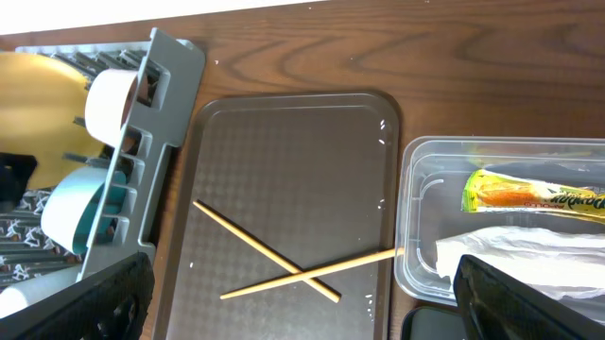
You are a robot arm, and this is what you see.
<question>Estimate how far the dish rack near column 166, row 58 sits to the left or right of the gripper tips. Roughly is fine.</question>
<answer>Left: 19 centimeters</answer>
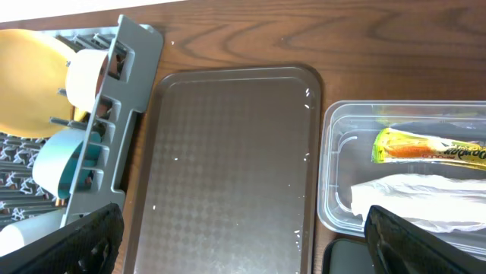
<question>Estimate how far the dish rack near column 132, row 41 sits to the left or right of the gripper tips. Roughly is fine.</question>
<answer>Left: 19 centimeters</answer>
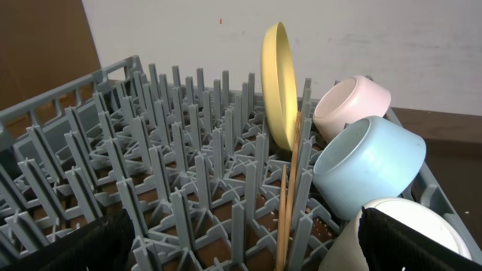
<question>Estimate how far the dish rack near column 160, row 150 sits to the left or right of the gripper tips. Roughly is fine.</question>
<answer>Left: 9 centimeters</answer>
